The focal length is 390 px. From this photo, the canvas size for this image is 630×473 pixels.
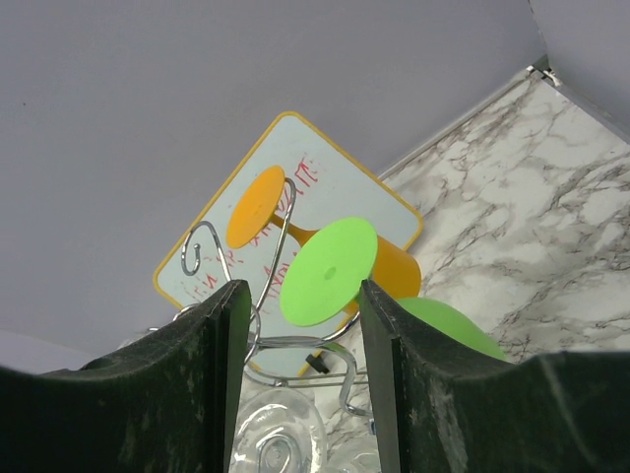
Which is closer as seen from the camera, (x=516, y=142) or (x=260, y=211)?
(x=260, y=211)

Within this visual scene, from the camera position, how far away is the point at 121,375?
2.40 inches

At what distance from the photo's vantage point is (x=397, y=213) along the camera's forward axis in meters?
0.591

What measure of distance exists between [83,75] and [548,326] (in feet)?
2.244

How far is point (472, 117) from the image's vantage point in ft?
2.229

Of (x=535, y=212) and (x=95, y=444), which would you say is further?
(x=535, y=212)

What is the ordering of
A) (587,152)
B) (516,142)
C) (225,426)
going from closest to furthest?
(225,426) → (587,152) → (516,142)

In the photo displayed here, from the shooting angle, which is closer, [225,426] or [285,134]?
[225,426]

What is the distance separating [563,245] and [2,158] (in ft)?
2.662

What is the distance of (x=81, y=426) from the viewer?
50 mm

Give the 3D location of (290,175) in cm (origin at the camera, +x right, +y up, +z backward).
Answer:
(-4.1, 9.6, -58.8)

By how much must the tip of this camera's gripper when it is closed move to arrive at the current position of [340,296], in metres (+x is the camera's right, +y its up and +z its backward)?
(0.018, -0.011, -0.058)

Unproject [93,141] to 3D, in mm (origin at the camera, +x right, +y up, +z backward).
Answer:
(-353, 154, -600)

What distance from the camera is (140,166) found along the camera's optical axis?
2.127ft

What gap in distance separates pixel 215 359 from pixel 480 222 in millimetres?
540

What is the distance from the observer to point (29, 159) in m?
0.597

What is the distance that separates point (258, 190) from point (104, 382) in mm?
270

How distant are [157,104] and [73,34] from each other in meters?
0.129

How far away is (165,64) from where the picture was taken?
0.543m

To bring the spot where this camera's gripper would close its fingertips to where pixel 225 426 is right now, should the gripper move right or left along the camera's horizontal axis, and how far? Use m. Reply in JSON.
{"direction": "left", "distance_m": 0.021}

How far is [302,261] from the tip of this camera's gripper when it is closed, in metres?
0.104

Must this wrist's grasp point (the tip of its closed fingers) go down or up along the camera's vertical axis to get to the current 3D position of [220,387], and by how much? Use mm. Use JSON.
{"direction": "down", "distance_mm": 21}

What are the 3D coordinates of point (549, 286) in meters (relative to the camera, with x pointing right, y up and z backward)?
(0.283, -0.057, -0.466)

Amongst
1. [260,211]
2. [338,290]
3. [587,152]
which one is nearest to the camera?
[338,290]

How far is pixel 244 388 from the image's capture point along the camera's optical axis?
2.274ft

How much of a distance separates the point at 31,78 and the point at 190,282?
35.1cm

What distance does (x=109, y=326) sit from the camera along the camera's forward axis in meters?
0.937
